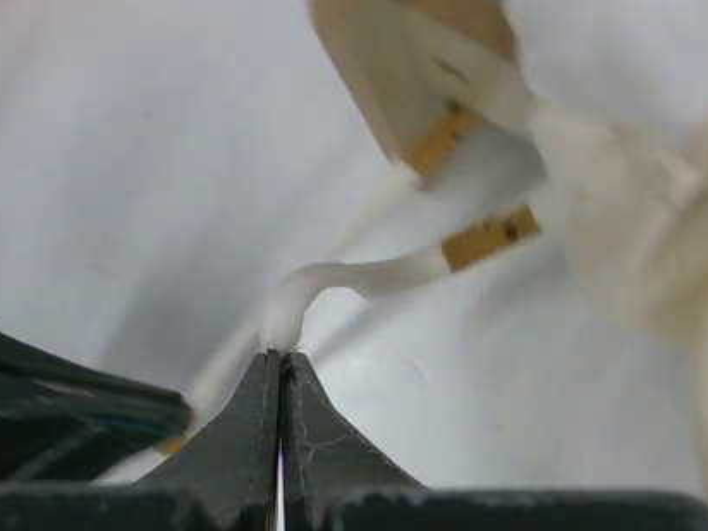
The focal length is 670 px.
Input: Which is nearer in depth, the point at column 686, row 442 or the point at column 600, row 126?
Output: point at column 600, row 126
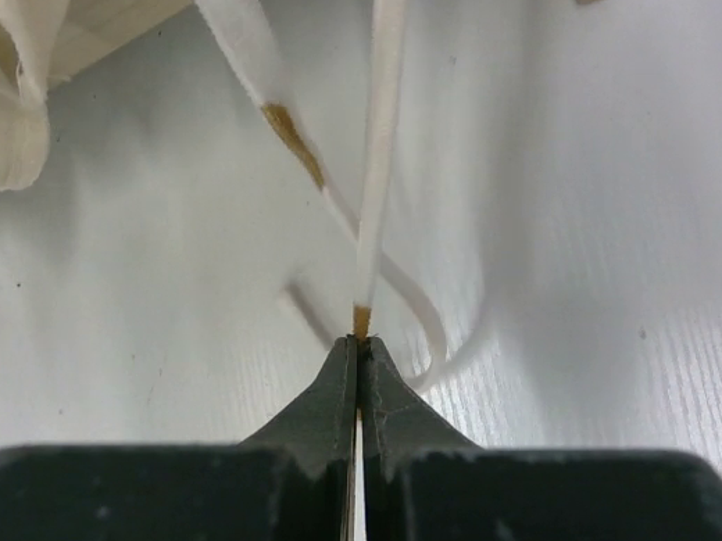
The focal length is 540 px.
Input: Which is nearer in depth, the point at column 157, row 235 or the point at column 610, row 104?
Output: point at column 610, row 104
